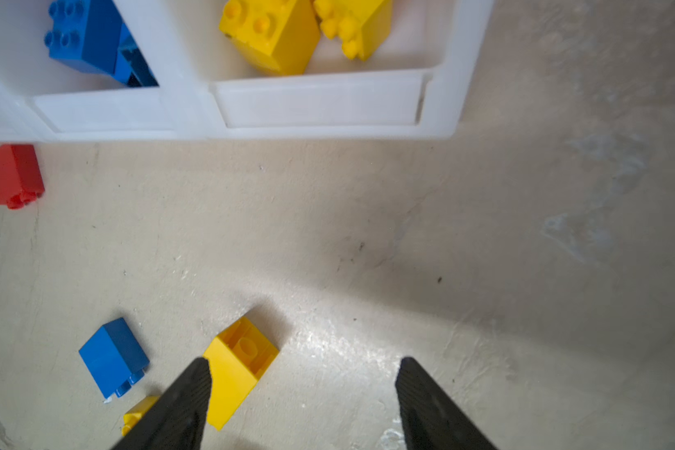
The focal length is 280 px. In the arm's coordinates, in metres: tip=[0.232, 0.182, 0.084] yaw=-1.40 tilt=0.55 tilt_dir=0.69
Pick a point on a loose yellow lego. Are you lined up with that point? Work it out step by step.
Loose yellow lego: at (239, 369)
Going straight down, the gripper lands at: (336, 311)
Offset right in the image: about -0.046 m
Offset up in the image: about -0.024 m
Image right, in the arm's axes = (cos(yaw), sin(yaw)) = (cos(-1.40), sin(-1.40)) = (0.170, -0.985)
Image up, in the arm's axes = (-sin(yaw), cos(yaw)) = (0.985, 0.170)
Move = offset right * image right + offset up * image up = -0.046 * (0.170, -0.985) + (-0.024) * (0.985, 0.170) = (-0.031, 0.041) m
Target = tip + move = (0.232, 0.182) + (-0.031, 0.041) = (0.201, 0.223) m
Length of the move = sqrt((-0.031)^2 + 0.041^2) = 0.051 m
Lined up (within 0.02 m)? 0.051 >= 0.02, so no
